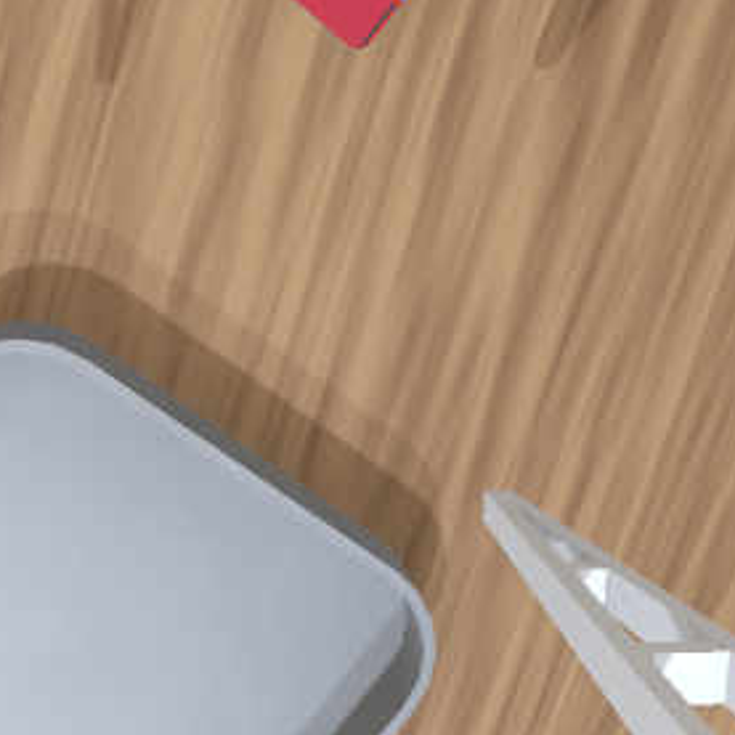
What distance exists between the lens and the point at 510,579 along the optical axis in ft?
0.915

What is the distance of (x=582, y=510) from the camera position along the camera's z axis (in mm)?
278

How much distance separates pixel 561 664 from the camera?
286 mm

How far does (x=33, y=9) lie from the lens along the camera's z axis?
0.231 m

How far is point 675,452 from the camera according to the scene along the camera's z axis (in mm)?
279

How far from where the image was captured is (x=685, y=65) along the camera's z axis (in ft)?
0.850

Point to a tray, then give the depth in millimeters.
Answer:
(83,680), 262 millimeters

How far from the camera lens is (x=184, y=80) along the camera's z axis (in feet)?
0.786

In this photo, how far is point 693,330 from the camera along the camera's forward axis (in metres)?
0.273
